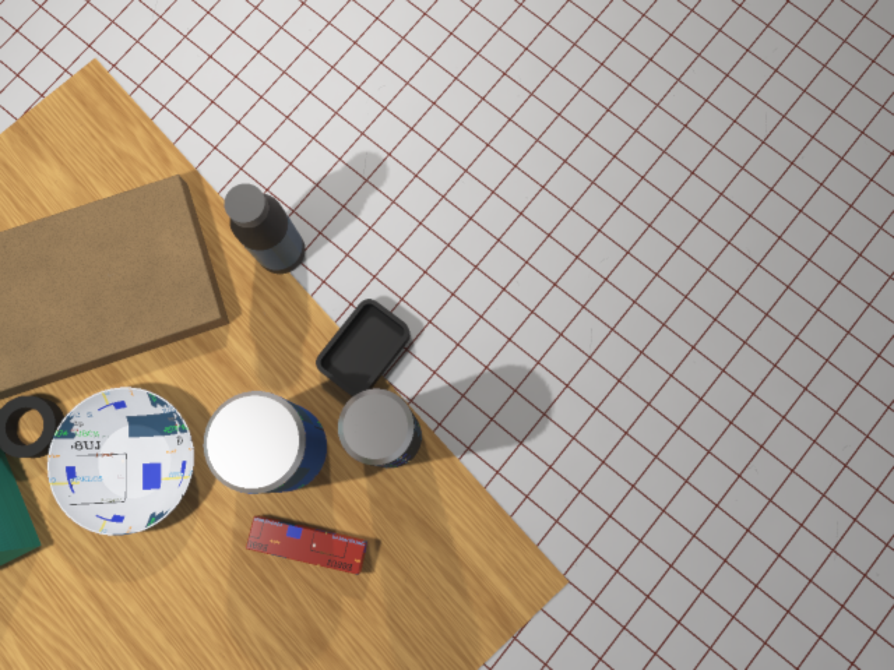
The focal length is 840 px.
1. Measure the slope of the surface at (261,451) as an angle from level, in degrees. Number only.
0
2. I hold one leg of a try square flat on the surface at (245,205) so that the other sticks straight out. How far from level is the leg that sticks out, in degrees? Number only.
90
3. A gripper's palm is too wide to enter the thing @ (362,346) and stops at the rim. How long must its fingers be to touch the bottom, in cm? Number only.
1.3
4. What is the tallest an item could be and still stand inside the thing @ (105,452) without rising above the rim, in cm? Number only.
3.0
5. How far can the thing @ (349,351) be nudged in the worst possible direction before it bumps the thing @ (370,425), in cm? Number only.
1.5
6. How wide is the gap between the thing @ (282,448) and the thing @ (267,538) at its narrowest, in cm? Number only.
2.2
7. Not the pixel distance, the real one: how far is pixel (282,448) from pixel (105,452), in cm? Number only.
20.2
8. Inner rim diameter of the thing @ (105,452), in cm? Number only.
11.6
